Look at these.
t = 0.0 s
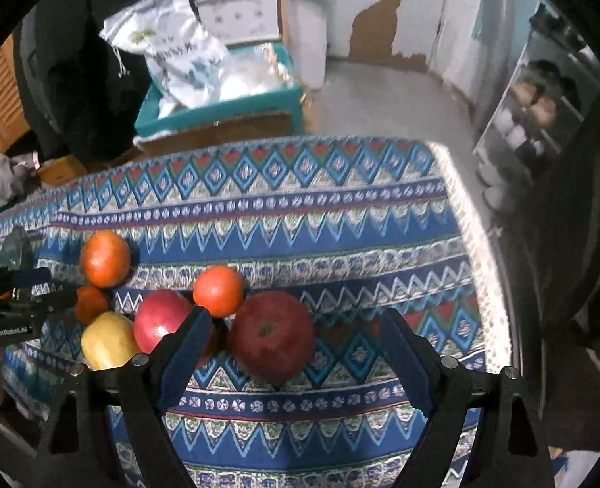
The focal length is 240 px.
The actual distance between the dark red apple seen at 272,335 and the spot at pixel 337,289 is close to 89 millimetres.
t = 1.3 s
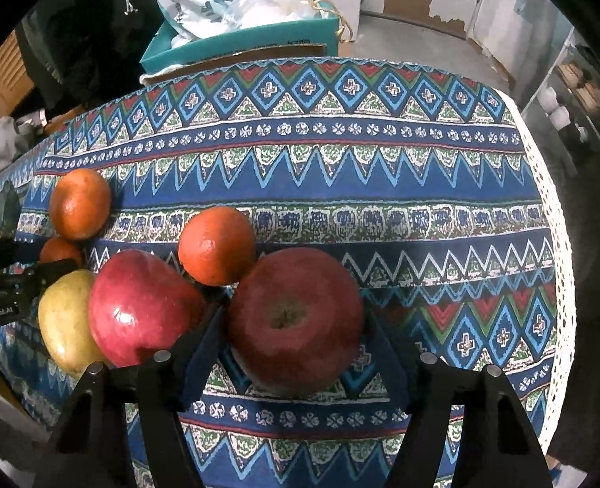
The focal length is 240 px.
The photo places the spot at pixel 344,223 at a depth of 158 millimetres.
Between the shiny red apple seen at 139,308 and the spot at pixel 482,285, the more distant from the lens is the spot at pixel 482,285.
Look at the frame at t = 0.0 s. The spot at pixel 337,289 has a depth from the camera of 225 millimetres.
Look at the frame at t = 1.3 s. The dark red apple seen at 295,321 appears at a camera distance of 92 millimetres.
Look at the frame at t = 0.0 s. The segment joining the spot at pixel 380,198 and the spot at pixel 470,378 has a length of 225 millimetres.
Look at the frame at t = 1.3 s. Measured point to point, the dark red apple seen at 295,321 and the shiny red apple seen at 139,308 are 68 millimetres apart.
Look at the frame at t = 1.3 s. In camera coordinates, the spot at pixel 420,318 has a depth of 134 millimetres.
